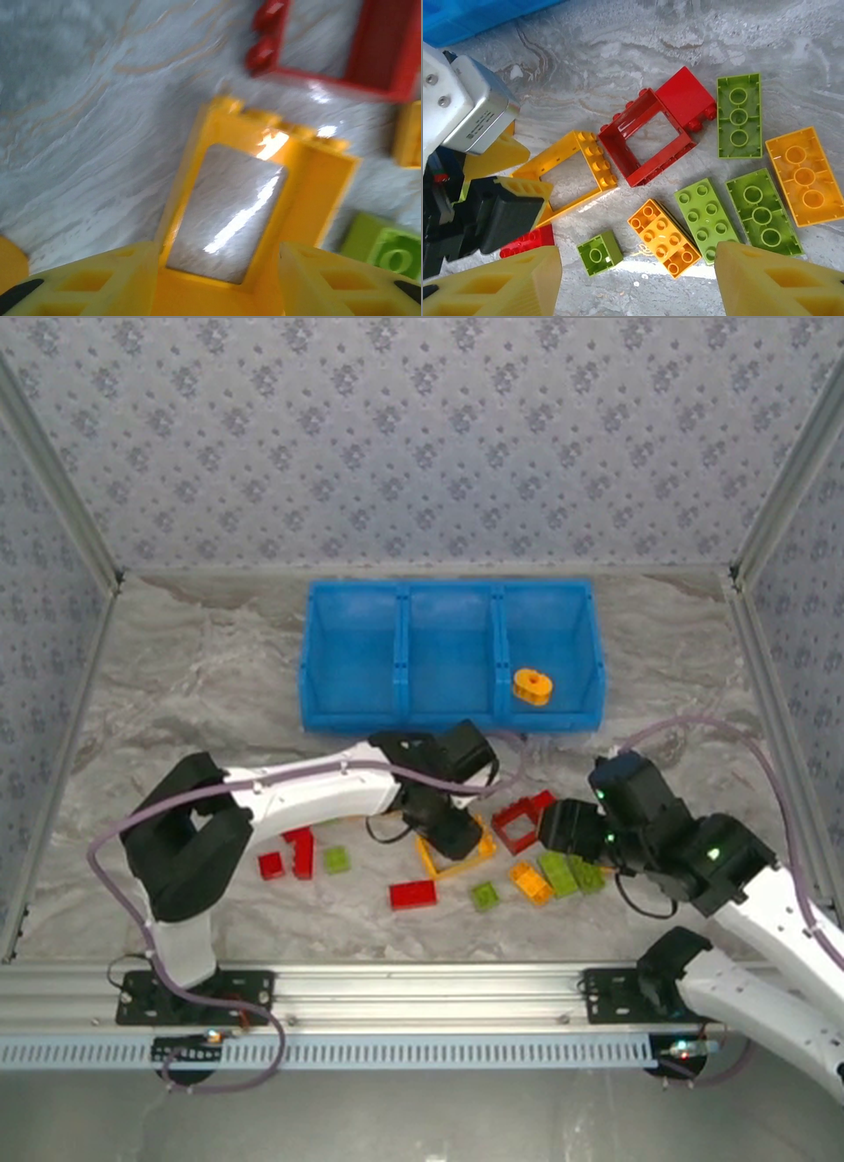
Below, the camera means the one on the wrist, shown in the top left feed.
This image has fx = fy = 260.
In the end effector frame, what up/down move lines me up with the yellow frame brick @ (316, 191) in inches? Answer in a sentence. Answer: The TCP, moving up or down in the tool frame to center on the yellow frame brick @ (316, 191), needs to go 0.3 inches up.
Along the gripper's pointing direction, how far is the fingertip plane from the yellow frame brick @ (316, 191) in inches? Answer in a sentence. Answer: Along the gripper's pointing direction, the yellow frame brick @ (316, 191) lies ahead of the fingertips by 1.2 inches.
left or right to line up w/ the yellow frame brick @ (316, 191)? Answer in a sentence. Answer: To bring the tool in line with the yellow frame brick @ (316, 191), nudge it right.
